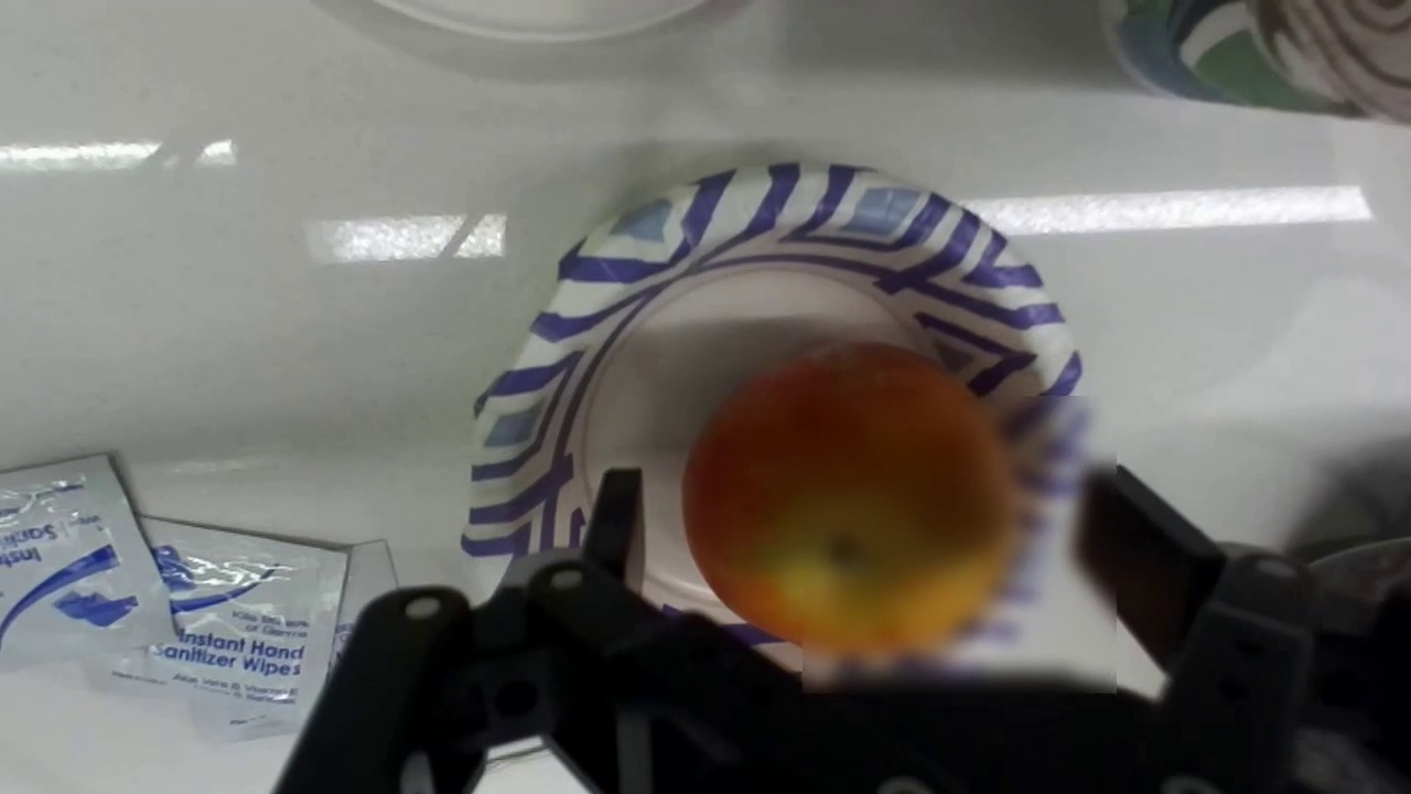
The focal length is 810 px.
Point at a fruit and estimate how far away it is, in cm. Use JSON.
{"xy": [844, 489], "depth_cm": 16.3}
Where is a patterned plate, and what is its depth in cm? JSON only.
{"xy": [786, 257], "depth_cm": 19.0}
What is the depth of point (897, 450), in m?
0.163
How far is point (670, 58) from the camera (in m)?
0.183
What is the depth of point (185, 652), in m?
0.208
